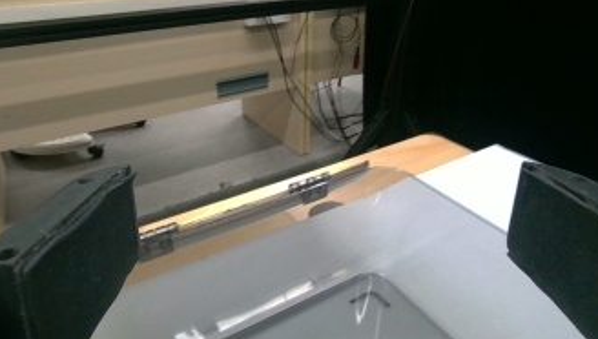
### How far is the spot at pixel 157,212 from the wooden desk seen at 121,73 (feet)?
1.7 ft

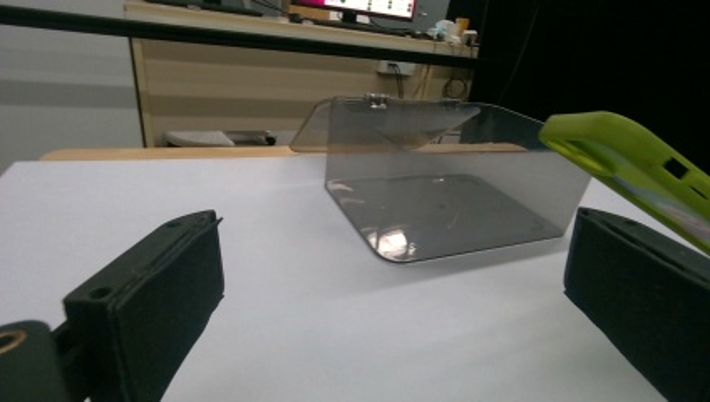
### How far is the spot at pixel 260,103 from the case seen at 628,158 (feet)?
4.7 ft

